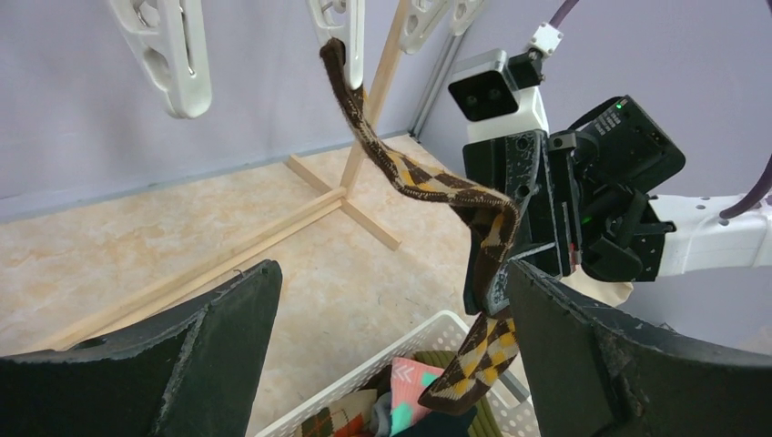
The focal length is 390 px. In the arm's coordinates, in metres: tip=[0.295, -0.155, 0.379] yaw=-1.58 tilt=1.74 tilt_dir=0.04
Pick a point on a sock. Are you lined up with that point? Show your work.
Sock: at (410, 177)
Going straight down, the gripper lands: below the image
Offset right in the image ≈ 0.008 m
Offset up in the image ≈ 0.060 m
Image right, in the arm's axes = (cos(yaw), sin(yaw)) = (cos(-1.58), sin(-1.58)) = (-0.009, -1.000)
Image up, in the arm's axes = (-sin(yaw), cos(yaw)) = (1.000, -0.009)
Move = offset right * image right + offset up * image up = 0.008 * (-0.009, -1.000) + 0.060 * (1.000, -0.009) = (0.060, -0.009) m
Goal = tip + move = (0.295, -0.155) + (0.060, -0.009) = (0.355, -0.164) m
Length of the move = sqrt(0.060^2 + (-0.009)^2) = 0.061 m
Lined up (within 0.02 m)? 0.061 >= 0.02, so no
